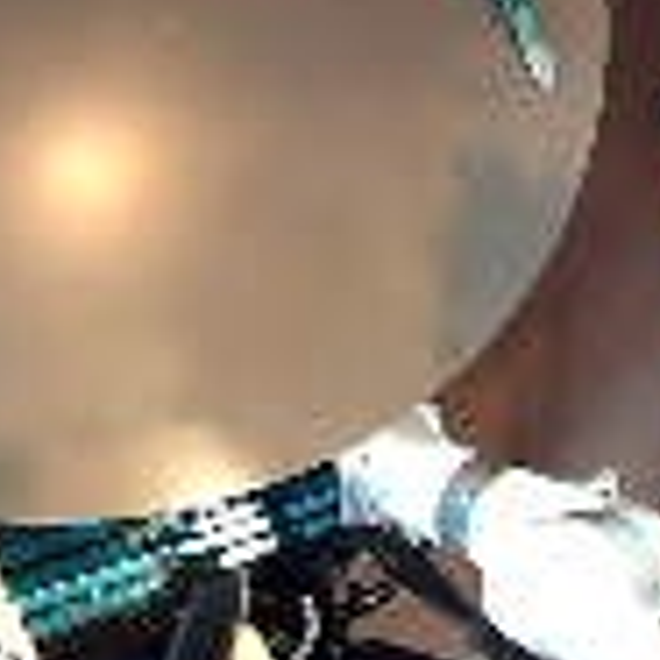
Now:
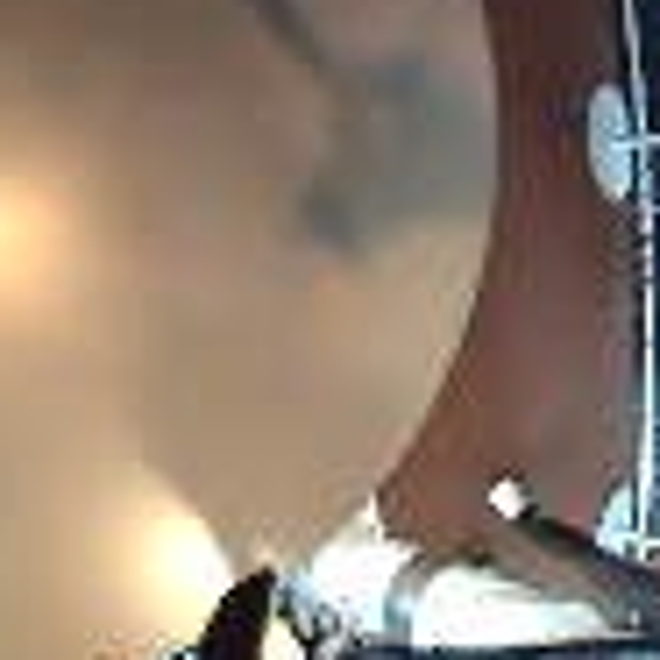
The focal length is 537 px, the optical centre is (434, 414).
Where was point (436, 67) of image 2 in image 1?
out of view
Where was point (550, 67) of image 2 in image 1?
[652, 66]
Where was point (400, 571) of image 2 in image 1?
[460, 469]
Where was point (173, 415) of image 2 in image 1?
[250, 241]
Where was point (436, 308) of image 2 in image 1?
[528, 211]
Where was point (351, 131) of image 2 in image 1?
[461, 18]
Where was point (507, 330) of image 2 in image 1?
[585, 313]
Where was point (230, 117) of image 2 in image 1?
out of view
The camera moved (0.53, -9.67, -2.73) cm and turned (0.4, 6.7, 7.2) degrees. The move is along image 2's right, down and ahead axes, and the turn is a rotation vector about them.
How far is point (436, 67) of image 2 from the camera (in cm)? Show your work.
Same point in image 1: out of view, so can't triangulate
Depth by eye ~ 49.2 cm
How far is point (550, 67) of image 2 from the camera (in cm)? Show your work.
Same point in image 1: (652, 66)
Lens distortion: too large to triangulate
Depth by eye ~ 206.4 cm
